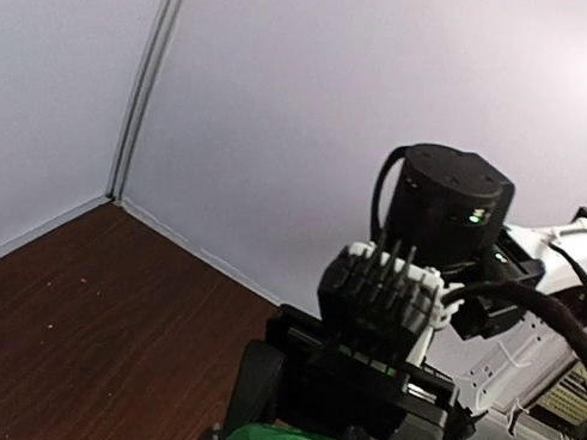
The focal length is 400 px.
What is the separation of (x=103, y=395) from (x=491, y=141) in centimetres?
68.6

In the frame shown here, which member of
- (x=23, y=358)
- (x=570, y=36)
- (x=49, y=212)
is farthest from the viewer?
(x=49, y=212)

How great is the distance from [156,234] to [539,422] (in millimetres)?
984

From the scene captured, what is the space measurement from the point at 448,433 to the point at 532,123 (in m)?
0.496

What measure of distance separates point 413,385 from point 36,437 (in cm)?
43.2

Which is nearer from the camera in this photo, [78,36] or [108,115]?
[78,36]

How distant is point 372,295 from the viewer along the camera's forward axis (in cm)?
12.2

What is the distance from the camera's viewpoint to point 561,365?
663 millimetres

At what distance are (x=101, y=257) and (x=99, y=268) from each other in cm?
2.7

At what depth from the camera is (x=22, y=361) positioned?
16.50 inches

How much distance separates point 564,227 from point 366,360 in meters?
0.306

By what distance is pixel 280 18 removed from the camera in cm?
63.2

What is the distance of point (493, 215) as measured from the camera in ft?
0.689

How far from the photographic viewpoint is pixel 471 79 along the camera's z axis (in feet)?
1.885

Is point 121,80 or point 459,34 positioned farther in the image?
point 121,80

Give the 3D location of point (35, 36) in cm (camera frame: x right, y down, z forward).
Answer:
(-35.2, -25.8, 43.7)

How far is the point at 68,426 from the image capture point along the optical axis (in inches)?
15.14

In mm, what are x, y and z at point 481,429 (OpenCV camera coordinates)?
(383, 417, 676)

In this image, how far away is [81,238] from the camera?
0.663 metres

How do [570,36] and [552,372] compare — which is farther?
[552,372]

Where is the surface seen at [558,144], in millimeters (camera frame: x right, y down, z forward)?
(437, -129, 558)

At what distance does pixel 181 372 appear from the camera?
533mm

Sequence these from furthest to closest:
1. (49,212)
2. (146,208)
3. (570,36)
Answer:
(146,208) > (49,212) > (570,36)
